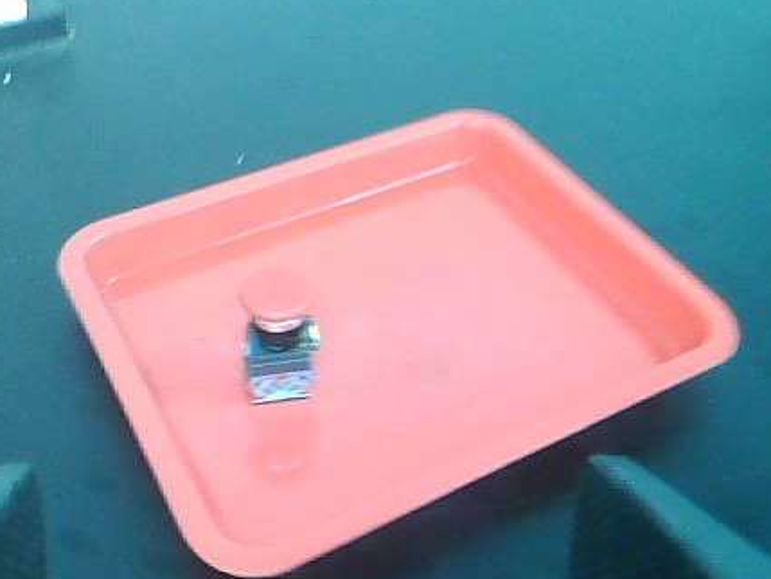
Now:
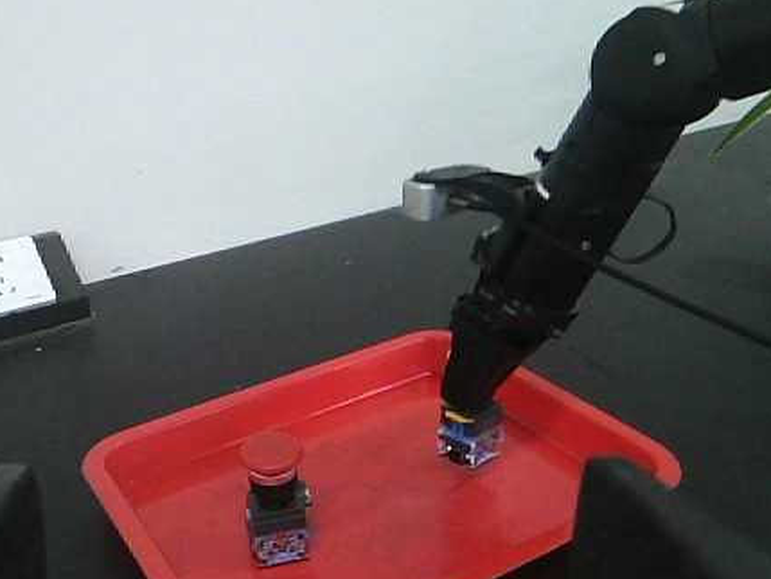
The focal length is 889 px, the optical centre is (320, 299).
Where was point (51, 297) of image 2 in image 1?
[21, 13]
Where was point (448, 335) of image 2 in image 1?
[491, 118]
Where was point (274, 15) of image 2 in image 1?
out of view
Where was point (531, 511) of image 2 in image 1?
[560, 358]
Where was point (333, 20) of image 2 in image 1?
out of view
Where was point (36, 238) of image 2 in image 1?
out of view
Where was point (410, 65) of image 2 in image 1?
out of view
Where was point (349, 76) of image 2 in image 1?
out of view
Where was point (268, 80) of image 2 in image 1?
out of view
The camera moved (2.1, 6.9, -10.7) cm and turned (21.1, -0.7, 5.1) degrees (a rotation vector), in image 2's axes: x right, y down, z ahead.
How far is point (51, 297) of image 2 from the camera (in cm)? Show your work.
Match in image 1: (21, 13)
Lens distortion: small
With the camera's turn undone = (21, 13) rotated by (-21.1, 0.7, -5.1) degrees = (36, 375)
Parallax in y = 375 - 297 = 78 px
Pixels from centre = 375 - 299 = 76 px
Depth = (focal length × move down - pixels from centre × move ahead) / parallax = (889 × 6.9 - 76 × (-10.7)) / 78 = (6134.1 - (-813.2)) / 78 = 6947.3 / 78 = 89.1 cm
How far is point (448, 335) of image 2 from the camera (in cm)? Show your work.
Match in image 1: (491, 118)
Lens distortion: small
With the camera's turn undone = (491, 118) rotated by (-21.1, 0.7, -5.1) degrees = (499, 434)
Parallax in y = 434 - 335 = 99 px
Pixels from centre = 434 - 299 = 135 px
Depth = (focal length × move down - pixels from centre × move ahead) / parallax = (889 × 6.9 - 135 × (-10.7)) / 99 = (6134.1 - (-1444.5)) / 99 = 7578.6 / 99 = 76.6 cm
